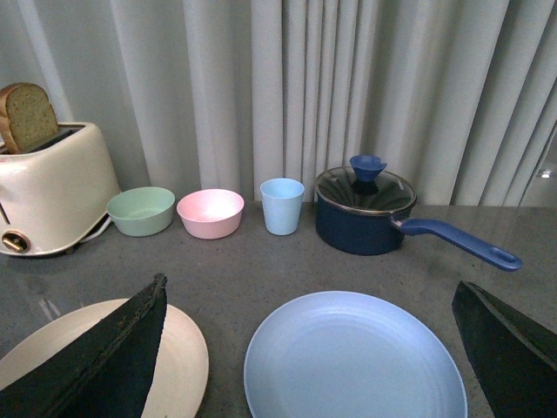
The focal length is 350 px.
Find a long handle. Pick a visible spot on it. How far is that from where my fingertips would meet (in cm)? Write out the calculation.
Where the fingertips would meet: pixel (305, 291), depth ~ 10.0 cm
Long handle: pixel (461, 243), depth ~ 45.4 cm
Forward = object depth - fingertip depth = 45.4 - 10.0 = 35.4 cm
Right of the fingertips ~ 23.3 cm
Down from the fingertips ~ 1.7 cm
Distance = sqrt(forward**2 + right**2 + down**2) = sqrt(35.4**2 + 23.3**2 + 1.7**2) = 42.4 cm
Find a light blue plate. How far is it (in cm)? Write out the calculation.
Location: (352, 360)
Opposite edges: (245, 354), (449, 354)
Apparent span = 449 - 245 = 204 px
True span ~ 22.4 cm
Distance = focal length * true span / apparent span = 350 * 22.4 / 204 = 38.4 cm
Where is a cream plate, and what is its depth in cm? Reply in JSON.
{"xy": [178, 357], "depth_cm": 38.0}
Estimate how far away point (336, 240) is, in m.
0.580
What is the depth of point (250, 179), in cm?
73.9
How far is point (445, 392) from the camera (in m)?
0.348
